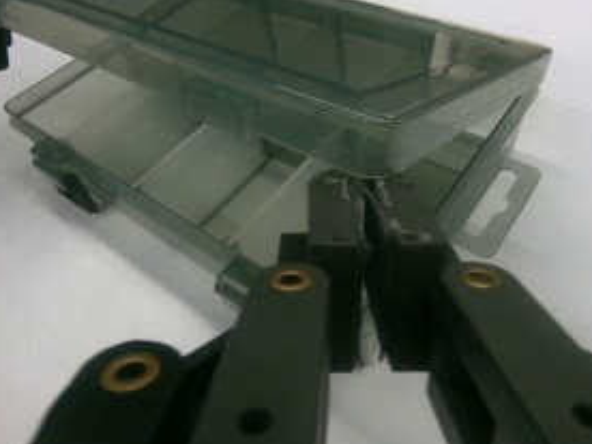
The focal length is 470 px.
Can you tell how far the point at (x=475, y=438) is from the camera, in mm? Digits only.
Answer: 65
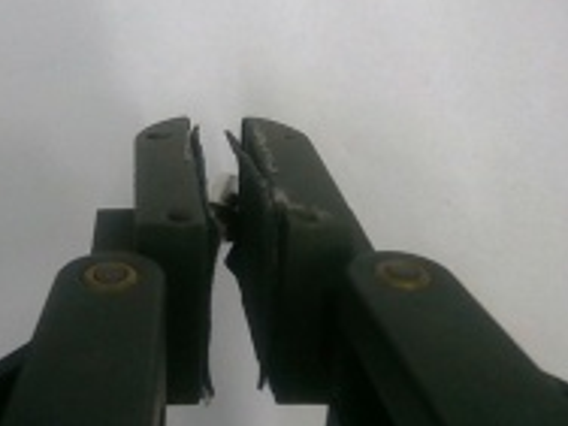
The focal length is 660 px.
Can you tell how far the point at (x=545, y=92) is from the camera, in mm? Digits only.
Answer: 135
